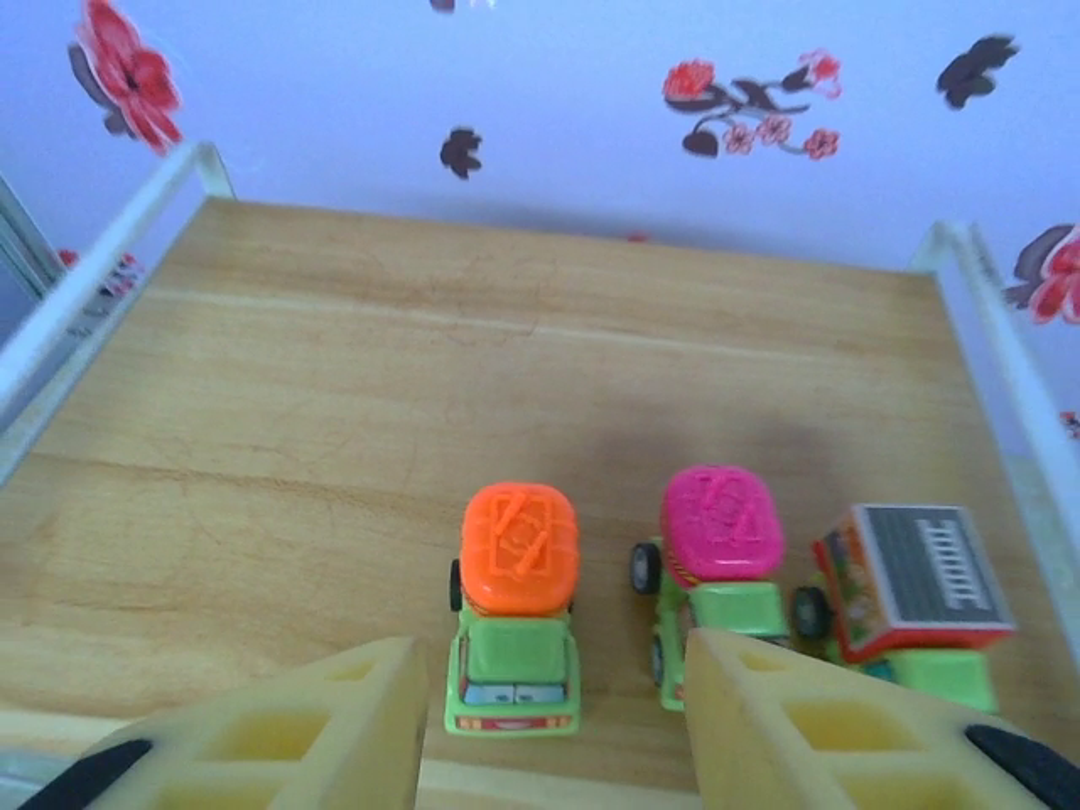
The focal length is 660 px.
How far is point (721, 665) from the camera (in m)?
0.077
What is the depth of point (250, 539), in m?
0.176
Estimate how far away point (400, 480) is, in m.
0.189
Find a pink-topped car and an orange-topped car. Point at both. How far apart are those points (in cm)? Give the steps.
Pink-topped car: pixel (714, 556), depth ≈ 14.3 cm
Orange-topped car: pixel (515, 670), depth ≈ 13.3 cm
Offset across the image ≈ 4.8 cm
Depth offset = 14.3 - 13.3 = 1.0 cm
Total distance = √(offset across the image² + depth offset²) = √(4.8² + 1.0²) = 4.9 cm
